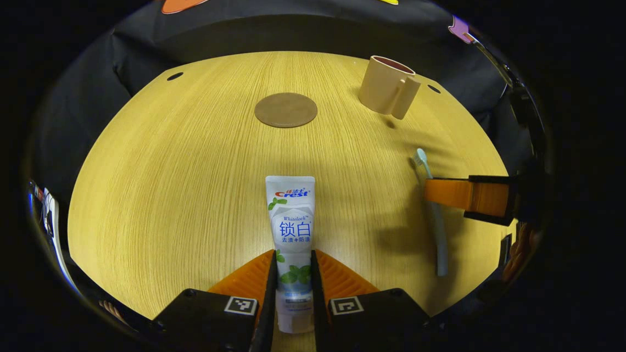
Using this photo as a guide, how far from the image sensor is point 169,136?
18.2 cm

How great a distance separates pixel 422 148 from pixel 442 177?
2.25 inches

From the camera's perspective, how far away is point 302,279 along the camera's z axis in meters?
0.11

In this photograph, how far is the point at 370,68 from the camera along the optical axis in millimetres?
207

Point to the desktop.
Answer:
(194, 162)

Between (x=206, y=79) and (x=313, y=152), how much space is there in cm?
32.6

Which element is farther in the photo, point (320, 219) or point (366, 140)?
point (366, 140)

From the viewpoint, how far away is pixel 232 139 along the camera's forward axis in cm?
18.9

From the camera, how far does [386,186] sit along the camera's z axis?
0.592 feet

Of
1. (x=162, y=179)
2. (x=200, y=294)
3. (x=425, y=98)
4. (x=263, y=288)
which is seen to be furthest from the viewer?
(x=425, y=98)

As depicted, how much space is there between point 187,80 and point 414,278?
0.57 m

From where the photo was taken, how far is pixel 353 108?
0.816 feet

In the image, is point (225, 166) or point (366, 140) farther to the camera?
point (366, 140)

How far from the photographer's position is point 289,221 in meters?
0.12

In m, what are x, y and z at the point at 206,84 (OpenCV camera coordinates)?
(-0.212, -0.218, 0.262)

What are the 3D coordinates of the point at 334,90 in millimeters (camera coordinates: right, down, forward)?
(41, -170, 273)

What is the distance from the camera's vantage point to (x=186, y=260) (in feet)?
0.36

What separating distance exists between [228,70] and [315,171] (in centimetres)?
35.9
